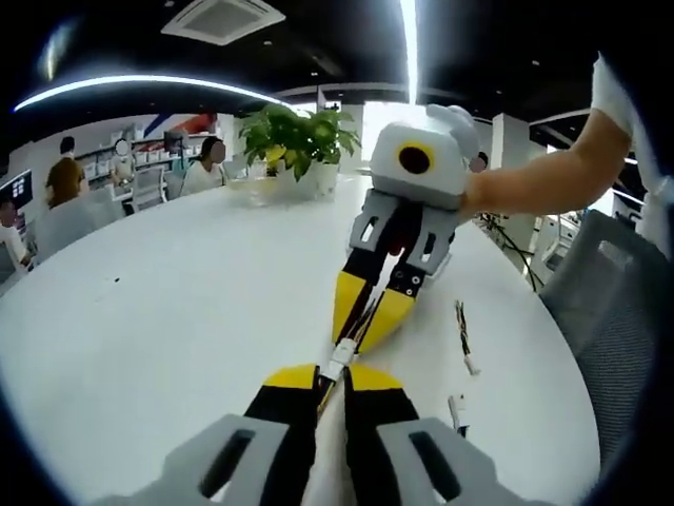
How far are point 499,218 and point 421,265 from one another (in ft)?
13.373

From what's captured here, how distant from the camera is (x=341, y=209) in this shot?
564 mm

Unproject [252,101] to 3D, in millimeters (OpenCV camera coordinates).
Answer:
(-2237, -4344, 4577)

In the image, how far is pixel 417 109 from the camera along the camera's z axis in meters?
4.184

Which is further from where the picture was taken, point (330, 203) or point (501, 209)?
point (330, 203)

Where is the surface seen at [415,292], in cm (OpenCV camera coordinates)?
(5.4, 2.0, 14.1)

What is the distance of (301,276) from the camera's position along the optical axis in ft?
0.840

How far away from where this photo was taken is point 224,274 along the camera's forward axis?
9.86 inches

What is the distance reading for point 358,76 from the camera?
356.0cm

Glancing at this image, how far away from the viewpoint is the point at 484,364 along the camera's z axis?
137 millimetres

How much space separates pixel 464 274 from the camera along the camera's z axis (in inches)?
10.79

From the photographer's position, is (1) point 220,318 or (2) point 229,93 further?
(2) point 229,93

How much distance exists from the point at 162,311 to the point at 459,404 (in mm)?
273

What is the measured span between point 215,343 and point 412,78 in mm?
4435

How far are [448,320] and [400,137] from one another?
16.7cm

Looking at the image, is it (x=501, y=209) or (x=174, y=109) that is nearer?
(x=501, y=209)

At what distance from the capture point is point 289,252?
12.43 inches
